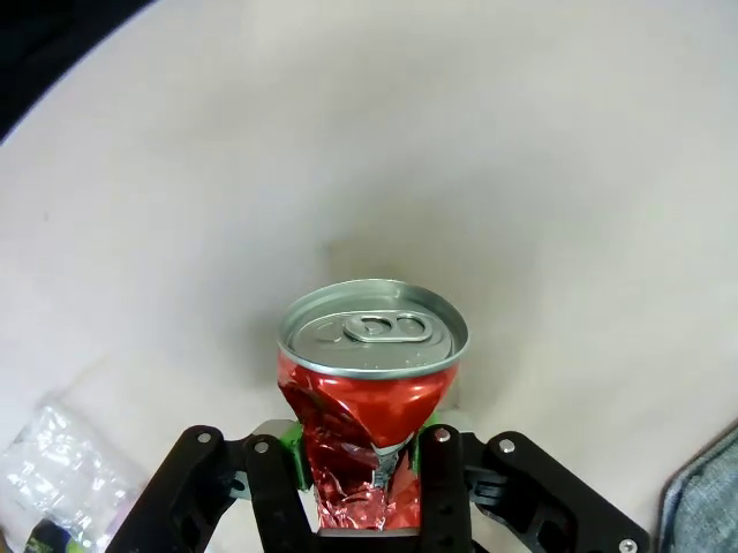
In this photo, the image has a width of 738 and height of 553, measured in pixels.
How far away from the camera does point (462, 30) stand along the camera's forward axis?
126mm

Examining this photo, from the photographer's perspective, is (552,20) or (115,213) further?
(115,213)

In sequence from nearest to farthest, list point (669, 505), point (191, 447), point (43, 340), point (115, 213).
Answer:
point (191, 447) < point (115, 213) < point (43, 340) < point (669, 505)

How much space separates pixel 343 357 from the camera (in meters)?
0.11

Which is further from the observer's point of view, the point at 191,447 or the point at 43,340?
the point at 43,340

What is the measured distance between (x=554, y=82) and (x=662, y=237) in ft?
0.27

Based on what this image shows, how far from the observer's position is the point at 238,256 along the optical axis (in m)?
0.15

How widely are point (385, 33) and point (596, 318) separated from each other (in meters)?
0.14

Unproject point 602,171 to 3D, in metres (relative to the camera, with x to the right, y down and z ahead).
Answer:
(0.092, -0.044, 0.141)

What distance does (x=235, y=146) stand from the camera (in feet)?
0.47

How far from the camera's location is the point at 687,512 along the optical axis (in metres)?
0.17

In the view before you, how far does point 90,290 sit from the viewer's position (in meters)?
0.16

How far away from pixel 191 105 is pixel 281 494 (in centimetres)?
13.4

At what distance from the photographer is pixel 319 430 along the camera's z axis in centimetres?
11.4

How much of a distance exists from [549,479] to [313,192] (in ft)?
0.39

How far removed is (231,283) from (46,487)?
200 millimetres

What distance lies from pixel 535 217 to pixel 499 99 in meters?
0.05

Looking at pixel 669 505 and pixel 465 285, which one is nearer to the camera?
pixel 465 285

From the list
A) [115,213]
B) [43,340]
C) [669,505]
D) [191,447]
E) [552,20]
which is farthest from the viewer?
[669,505]

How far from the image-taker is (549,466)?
0.09 meters

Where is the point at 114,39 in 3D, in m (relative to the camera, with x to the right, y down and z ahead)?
(-0.104, -0.100, 0.126)

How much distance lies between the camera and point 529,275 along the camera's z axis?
0.512 ft

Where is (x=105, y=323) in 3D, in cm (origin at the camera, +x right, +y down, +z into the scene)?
(-12.2, 1.8, 16.6)
